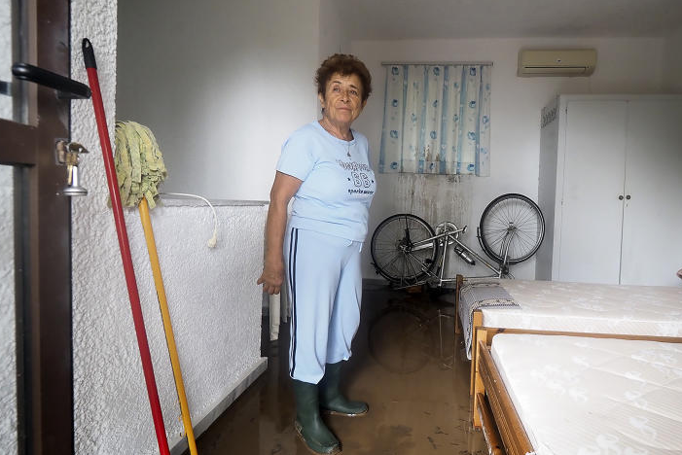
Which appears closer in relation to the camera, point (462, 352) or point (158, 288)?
point (158, 288)

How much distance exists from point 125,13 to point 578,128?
155 inches

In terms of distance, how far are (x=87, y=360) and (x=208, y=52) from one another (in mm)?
2704

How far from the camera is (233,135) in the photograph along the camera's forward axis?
120 inches

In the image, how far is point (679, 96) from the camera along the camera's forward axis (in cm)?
279

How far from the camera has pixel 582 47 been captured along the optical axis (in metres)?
3.46

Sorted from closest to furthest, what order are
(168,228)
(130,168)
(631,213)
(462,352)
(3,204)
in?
(3,204) → (130,168) → (168,228) → (462,352) → (631,213)

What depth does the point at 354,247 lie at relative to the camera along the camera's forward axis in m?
1.44

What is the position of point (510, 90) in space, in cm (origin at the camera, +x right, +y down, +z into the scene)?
(180, -144, 371)

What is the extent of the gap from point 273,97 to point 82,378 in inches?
92.3

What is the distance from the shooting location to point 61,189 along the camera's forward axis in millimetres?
781

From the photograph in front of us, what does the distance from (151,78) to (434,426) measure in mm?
3323

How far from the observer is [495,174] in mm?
3796

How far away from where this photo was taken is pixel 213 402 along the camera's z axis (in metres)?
1.59

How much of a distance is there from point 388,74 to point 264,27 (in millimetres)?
1533

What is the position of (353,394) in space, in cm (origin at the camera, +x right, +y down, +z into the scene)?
(7, 81, 179)

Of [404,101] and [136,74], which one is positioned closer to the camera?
[136,74]

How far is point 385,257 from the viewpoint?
13.7ft

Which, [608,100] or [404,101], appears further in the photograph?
[404,101]

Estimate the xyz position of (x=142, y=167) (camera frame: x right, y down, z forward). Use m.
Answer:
(-0.54, -0.17, 1.13)

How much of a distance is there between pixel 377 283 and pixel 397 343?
5.73ft

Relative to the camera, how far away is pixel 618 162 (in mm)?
2963

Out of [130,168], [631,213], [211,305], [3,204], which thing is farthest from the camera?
[631,213]
